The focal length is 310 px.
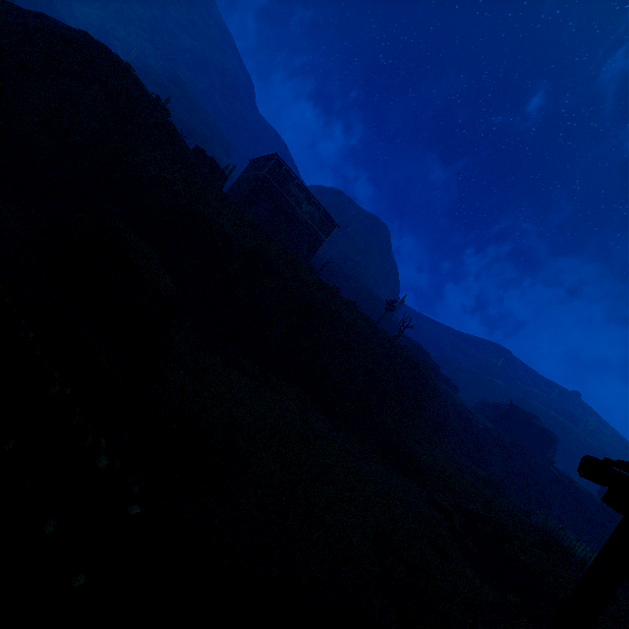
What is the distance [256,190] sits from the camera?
3053 centimetres

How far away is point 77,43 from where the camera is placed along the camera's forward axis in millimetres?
14773

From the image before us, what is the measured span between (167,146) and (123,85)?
373cm

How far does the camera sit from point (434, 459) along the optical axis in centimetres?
1609

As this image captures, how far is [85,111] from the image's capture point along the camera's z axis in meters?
13.5

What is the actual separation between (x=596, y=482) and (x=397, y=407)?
1881cm

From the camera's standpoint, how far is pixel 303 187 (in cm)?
3269

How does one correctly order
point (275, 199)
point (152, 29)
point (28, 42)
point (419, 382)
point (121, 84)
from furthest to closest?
point (152, 29), point (275, 199), point (419, 382), point (121, 84), point (28, 42)

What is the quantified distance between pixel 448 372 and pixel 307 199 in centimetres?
5818

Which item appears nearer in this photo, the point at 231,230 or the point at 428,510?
the point at 428,510

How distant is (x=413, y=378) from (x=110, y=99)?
24.8 m

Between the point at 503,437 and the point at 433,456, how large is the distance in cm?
2431

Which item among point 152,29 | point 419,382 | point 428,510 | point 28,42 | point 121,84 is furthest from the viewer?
point 152,29

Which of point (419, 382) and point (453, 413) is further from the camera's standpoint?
point (453, 413)

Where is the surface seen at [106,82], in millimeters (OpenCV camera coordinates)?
(-9759, -10913, 14766)

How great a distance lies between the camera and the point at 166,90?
56.4m

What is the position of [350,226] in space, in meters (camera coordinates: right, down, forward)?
(8.10, -19.86, 71.00)

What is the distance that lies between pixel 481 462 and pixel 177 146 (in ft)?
121

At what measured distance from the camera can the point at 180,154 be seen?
2034cm

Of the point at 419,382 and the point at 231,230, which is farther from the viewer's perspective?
the point at 419,382

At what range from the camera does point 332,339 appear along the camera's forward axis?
1831cm

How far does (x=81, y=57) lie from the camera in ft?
46.6

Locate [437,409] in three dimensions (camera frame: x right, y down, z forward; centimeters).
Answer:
(1007, 775, 2569)
